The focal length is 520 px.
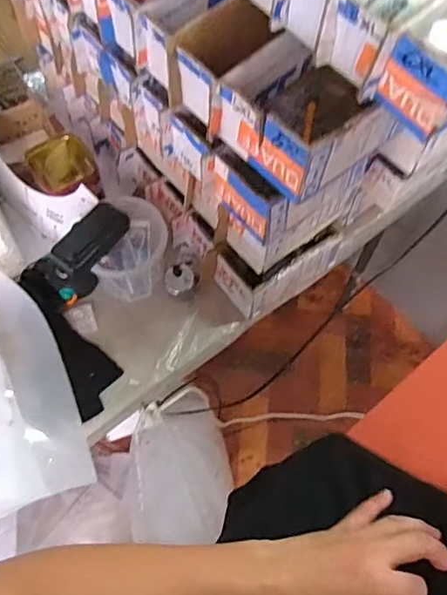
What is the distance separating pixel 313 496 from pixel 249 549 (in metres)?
0.103

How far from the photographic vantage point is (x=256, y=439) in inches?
55.20

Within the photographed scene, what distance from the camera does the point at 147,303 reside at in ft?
2.439

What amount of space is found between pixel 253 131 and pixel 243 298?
9.93 inches

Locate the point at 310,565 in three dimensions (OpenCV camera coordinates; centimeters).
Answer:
(6.8, 21.5, 39.8)

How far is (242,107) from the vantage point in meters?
0.493

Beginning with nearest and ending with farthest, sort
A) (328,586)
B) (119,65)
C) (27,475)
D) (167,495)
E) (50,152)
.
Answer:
(328,586) → (27,475) → (119,65) → (50,152) → (167,495)

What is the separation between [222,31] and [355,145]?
184 millimetres

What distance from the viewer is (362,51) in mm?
449

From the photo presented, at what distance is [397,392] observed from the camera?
55.6 centimetres

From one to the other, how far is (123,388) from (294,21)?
465mm

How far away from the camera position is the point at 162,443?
0.940 m

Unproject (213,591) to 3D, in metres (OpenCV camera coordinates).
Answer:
(-0.008, 0.224, 0.373)

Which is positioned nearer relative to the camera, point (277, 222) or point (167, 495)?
point (277, 222)

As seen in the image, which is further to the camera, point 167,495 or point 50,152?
point 167,495

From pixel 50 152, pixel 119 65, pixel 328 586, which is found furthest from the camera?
pixel 50 152

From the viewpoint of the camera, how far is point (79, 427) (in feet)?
2.028

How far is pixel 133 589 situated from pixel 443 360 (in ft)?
1.287

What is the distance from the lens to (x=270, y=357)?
5.098 feet

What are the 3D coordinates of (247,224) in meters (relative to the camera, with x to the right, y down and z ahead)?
(0.024, -0.076, 0.590)

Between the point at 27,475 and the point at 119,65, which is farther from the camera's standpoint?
the point at 119,65

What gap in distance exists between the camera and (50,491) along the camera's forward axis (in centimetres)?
56.2

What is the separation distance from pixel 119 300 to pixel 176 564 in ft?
1.421
